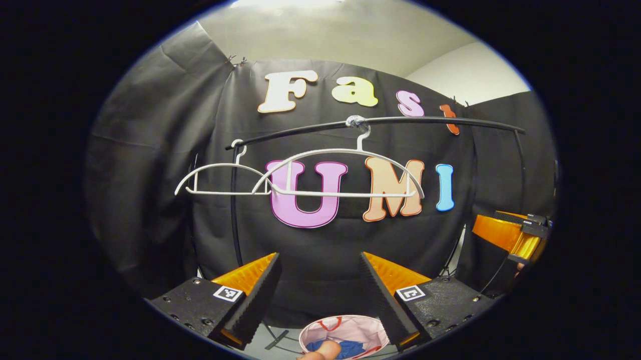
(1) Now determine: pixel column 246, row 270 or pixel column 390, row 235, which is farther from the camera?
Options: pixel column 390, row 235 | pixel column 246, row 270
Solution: pixel column 390, row 235
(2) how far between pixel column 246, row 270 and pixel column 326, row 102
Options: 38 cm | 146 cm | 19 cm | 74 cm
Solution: 74 cm
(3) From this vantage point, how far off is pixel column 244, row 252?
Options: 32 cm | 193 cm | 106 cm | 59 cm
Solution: 59 cm
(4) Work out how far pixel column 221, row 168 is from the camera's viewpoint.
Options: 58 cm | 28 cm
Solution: 58 cm
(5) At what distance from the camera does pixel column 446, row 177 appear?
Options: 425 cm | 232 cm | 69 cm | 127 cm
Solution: 69 cm
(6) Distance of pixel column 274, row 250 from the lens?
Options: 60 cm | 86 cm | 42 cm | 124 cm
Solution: 60 cm
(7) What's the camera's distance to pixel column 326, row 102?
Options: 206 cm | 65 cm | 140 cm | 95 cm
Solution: 65 cm
